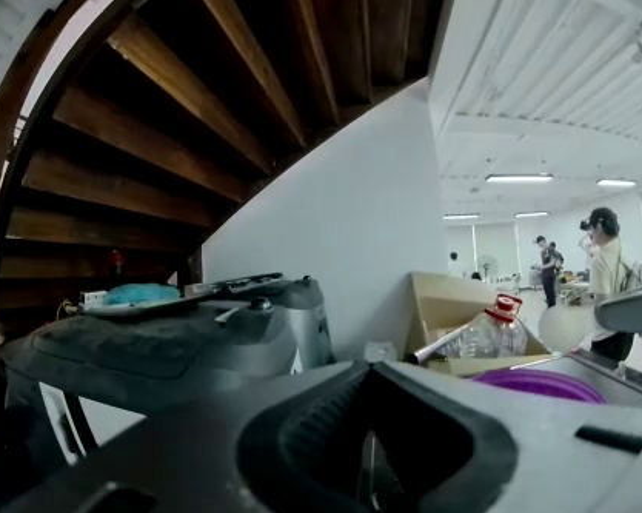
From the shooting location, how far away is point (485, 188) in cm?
341.2

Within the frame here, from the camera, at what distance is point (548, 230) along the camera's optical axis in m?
3.442

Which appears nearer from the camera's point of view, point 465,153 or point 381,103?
point 381,103

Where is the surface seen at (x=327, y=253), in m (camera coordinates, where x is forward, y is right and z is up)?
(1.474, 0.037, 0.019)

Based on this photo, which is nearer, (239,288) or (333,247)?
(239,288)

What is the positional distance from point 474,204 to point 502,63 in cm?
296.7

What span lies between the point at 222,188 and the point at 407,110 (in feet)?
4.328

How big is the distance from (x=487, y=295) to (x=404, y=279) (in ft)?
1.719

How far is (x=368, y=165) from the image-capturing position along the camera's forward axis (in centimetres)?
141.7

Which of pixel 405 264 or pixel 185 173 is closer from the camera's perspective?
pixel 185 173

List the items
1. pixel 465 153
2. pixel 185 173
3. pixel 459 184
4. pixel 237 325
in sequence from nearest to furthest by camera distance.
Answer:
1. pixel 237 325
2. pixel 185 173
3. pixel 465 153
4. pixel 459 184

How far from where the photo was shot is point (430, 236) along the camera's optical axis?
1.374 m

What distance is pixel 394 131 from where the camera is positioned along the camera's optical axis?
139.0 centimetres

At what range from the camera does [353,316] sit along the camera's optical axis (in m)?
1.449

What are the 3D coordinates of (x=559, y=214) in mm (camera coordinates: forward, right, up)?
(3351, 5083, 891)

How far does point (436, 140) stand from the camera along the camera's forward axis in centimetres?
203.4

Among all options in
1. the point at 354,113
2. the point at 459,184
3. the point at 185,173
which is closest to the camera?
the point at 185,173

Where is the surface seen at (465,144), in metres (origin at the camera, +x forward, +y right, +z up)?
(2.308, 1.728, 1.404)

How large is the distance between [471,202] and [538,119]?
2.120m

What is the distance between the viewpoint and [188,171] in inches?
41.31

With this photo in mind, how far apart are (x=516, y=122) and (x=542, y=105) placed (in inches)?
13.14

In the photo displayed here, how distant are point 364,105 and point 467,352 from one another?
155.2cm

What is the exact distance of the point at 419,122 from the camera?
4.506ft
